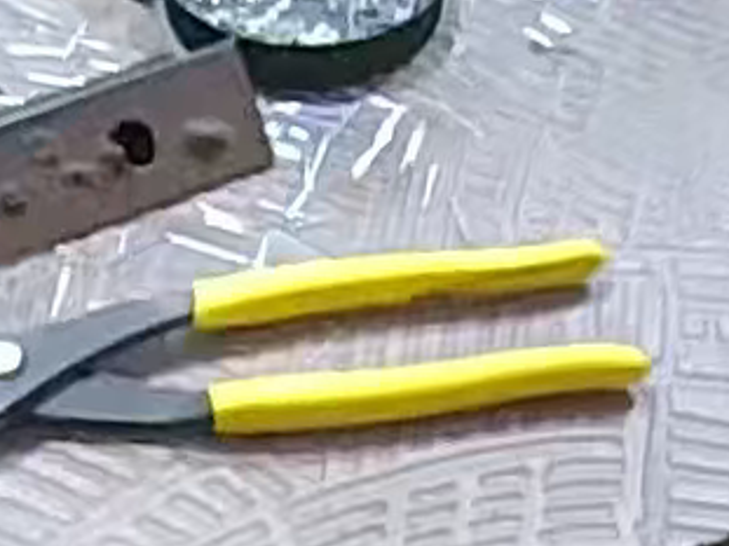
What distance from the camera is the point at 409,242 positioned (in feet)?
1.45

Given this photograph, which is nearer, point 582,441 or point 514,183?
point 582,441

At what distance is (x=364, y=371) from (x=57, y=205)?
0.323 ft

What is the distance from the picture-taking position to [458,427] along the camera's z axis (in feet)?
1.30

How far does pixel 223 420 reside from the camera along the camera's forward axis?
38.7 cm

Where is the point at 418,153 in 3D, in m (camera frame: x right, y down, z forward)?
(0.015, -0.034, 0.463)

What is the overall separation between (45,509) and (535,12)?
8.98 inches

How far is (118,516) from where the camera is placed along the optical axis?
375mm

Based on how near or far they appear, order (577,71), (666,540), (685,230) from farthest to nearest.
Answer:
(577,71) > (685,230) > (666,540)

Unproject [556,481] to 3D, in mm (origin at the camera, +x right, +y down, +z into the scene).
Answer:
(45, 49, 388)

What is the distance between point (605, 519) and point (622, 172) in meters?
0.12

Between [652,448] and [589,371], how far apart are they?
2.4 centimetres

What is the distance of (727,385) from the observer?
16.22 inches

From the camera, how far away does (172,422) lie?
39.0 cm

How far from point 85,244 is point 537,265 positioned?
12.0 centimetres

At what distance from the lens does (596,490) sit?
0.39 meters

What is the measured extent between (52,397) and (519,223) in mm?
138

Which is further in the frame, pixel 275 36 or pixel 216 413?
pixel 275 36

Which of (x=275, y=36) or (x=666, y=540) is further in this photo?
(x=275, y=36)

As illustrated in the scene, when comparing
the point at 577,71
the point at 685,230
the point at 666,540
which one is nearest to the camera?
the point at 666,540

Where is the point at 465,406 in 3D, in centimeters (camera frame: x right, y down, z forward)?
(2.4, 3.2, 39.7)

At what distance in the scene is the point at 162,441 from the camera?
392mm

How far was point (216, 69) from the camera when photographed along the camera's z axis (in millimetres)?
446
